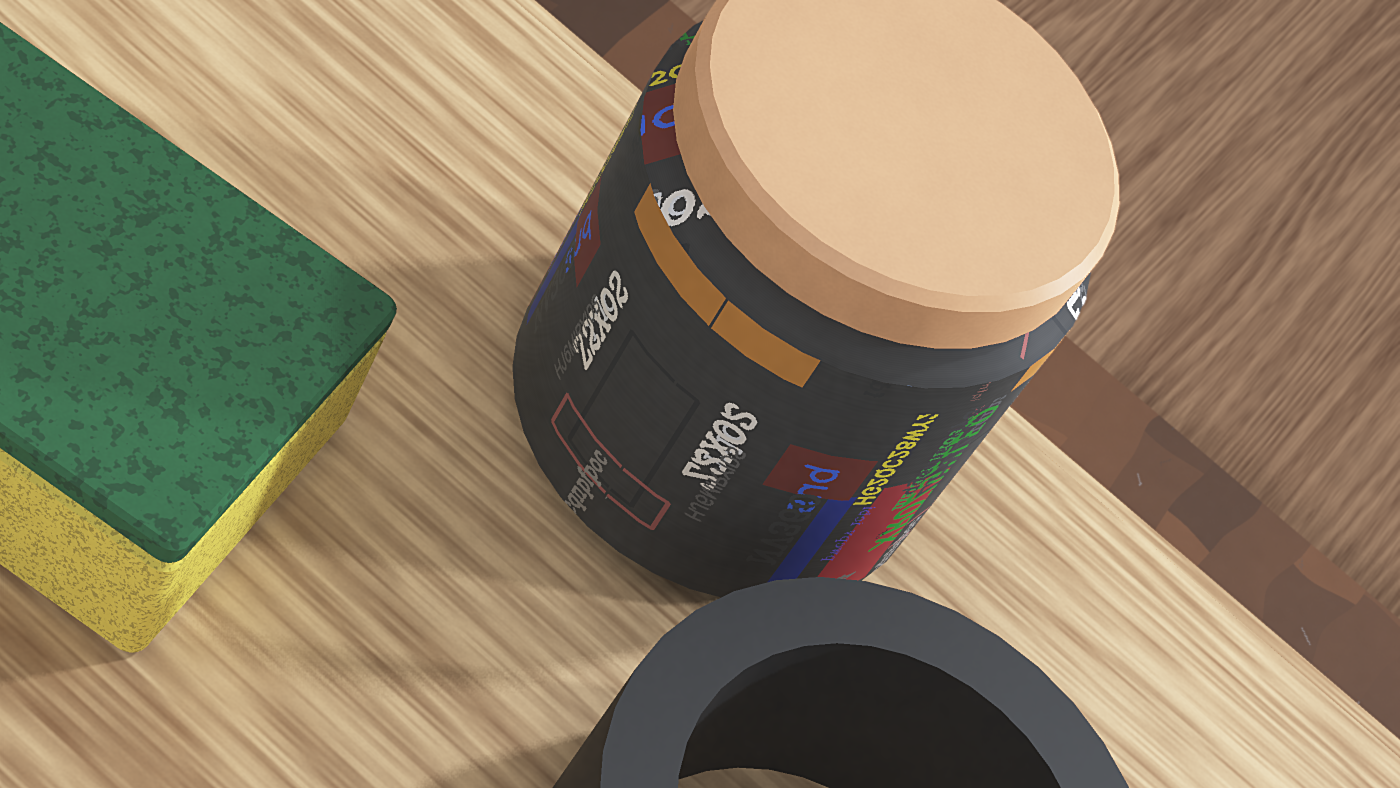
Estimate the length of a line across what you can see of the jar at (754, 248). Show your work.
Physical size ≈ 8.7 cm
Edge pixels: (602, 167), (1020, 390)
Apparent size = √((1020 - 602)² + (390 - 167)²) = 474 px
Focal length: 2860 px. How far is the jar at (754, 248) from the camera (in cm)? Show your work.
Distance from the camera = focal length × physical size / apparent size = 2860 × 8.7 / 474 = 52.5 cm
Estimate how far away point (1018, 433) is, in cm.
61.4
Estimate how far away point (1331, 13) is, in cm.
289.4
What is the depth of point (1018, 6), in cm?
272.5
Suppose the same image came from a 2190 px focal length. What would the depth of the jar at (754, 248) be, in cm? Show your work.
Distance from the camera = focal length × physical size / apparent size = 2190 × 8.7 / 474 = 40.2 cm
